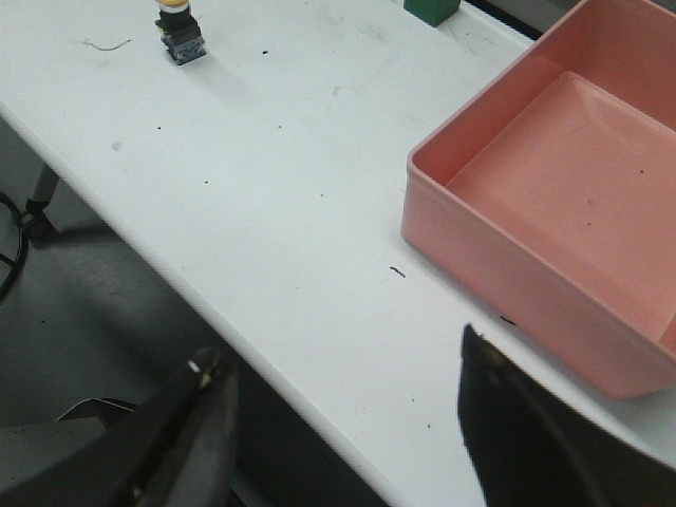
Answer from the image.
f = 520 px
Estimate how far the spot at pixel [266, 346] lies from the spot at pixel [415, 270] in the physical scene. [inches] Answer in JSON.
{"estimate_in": 5.6}
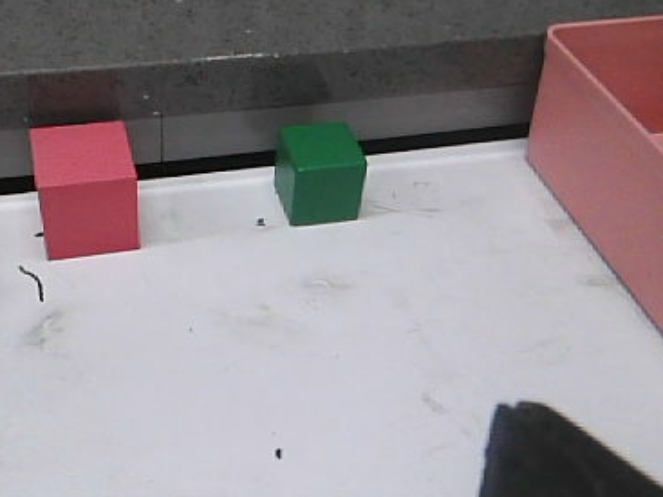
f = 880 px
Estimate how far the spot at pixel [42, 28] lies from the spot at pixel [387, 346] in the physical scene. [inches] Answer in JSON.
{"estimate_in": 11.9}
